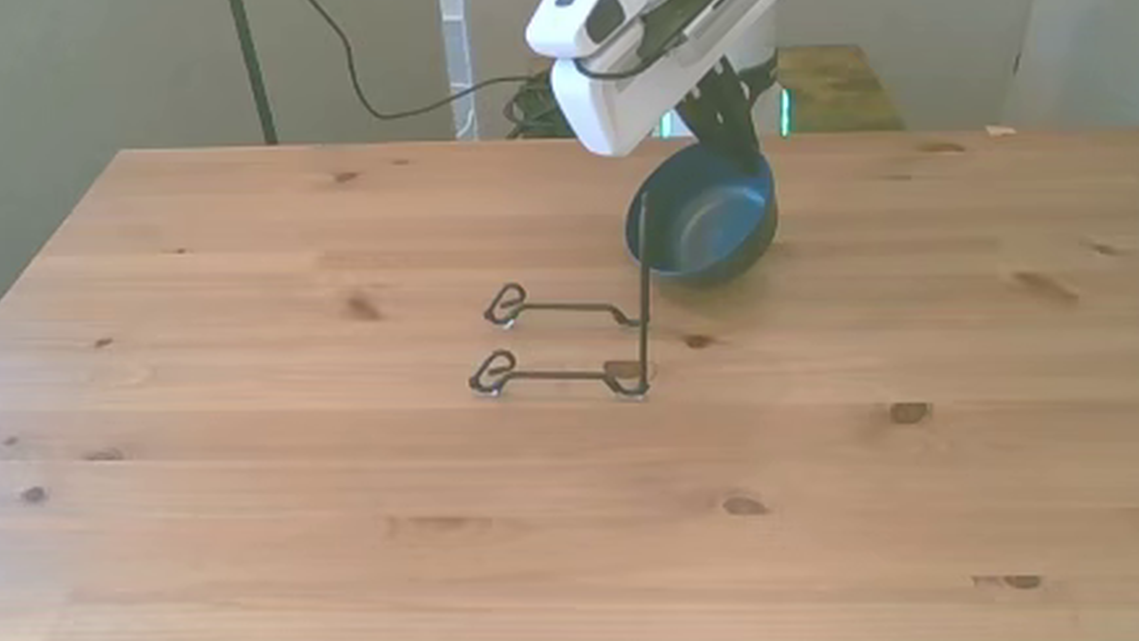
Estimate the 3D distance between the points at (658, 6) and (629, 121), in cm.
8.0
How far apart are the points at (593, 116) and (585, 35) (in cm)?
5.7
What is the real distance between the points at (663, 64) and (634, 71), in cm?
2.5
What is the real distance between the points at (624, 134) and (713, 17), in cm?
11.2
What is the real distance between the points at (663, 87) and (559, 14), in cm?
9.4
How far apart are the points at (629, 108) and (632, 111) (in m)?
0.003
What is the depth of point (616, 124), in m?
0.708
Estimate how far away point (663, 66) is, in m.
0.723
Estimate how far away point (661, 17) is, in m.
0.719
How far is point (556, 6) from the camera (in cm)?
69.3
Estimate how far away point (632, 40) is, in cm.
70.5
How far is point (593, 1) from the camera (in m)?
0.667
